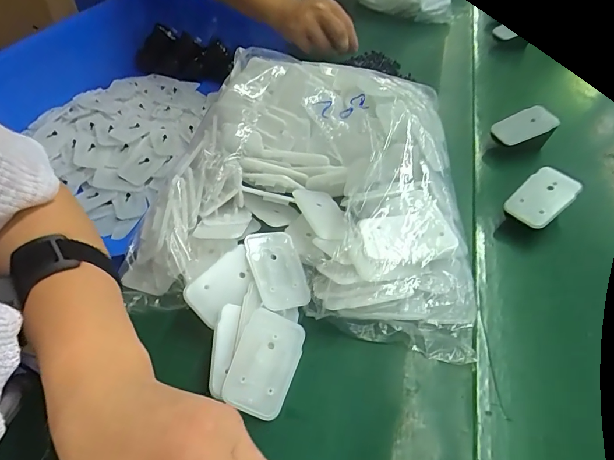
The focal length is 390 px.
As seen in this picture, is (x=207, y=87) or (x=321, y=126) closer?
(x=321, y=126)

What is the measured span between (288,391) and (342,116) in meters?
0.256

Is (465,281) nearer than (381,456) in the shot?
No

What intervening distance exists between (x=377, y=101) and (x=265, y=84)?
117 millimetres

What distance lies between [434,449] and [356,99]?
0.300 meters

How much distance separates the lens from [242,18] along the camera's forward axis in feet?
2.083

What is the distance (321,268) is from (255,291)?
56 mm

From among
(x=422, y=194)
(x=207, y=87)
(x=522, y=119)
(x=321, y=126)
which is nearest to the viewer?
(x=422, y=194)

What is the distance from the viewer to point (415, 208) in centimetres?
33.0

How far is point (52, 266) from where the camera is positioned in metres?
0.236

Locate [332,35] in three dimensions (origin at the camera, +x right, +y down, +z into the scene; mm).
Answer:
(35, -271, 547)

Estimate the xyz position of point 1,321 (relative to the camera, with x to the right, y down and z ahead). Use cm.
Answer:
(-12.6, 3.8, 16.1)

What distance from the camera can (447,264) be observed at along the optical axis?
12.17 inches

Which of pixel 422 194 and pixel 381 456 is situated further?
pixel 422 194

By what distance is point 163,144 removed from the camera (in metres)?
0.602

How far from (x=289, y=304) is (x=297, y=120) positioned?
0.615 feet

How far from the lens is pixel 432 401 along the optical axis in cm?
26.7

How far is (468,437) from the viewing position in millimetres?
250

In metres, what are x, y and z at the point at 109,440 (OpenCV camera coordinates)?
(-0.082, 0.088, 0.163)

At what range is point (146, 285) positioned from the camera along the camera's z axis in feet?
1.084

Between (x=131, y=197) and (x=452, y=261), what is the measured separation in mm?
453

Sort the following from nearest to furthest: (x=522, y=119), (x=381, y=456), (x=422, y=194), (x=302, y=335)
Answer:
(x=381, y=456), (x=302, y=335), (x=422, y=194), (x=522, y=119)

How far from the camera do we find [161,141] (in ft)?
1.996
